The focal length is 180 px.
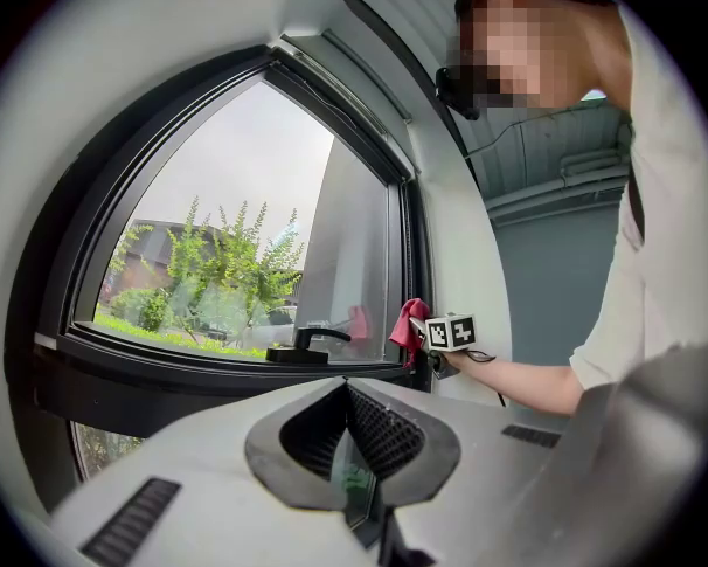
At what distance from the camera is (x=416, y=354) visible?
1.631 feet

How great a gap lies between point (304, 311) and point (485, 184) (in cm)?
197.8

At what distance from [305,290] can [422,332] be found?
30.4 cm

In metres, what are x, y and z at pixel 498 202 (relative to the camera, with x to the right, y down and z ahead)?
(1.460, -0.817, 1.433)

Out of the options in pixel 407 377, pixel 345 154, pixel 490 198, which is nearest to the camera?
pixel 407 377

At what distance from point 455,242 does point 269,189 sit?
1.910 ft

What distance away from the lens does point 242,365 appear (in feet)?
0.610

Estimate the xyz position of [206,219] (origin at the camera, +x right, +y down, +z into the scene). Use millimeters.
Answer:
(-264, -119, 249)

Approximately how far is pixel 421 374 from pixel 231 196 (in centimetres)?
65.9

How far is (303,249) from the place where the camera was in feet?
1.382

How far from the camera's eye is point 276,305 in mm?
348

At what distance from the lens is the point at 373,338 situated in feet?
1.862

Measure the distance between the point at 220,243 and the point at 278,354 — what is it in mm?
227

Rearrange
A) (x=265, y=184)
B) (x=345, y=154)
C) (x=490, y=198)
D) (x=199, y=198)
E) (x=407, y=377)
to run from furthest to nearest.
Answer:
(x=490, y=198) > (x=345, y=154) > (x=407, y=377) > (x=265, y=184) > (x=199, y=198)

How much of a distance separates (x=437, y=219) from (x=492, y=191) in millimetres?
1490

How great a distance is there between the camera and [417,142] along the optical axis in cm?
80.1

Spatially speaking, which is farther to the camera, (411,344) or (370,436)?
(411,344)

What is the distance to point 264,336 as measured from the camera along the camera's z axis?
0.315 meters

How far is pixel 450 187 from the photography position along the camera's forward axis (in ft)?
2.020

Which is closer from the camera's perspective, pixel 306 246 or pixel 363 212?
pixel 306 246

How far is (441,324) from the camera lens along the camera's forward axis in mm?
327

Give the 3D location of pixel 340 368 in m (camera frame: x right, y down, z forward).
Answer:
(-0.024, 0.162, 0.312)

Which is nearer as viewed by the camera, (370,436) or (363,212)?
(370,436)
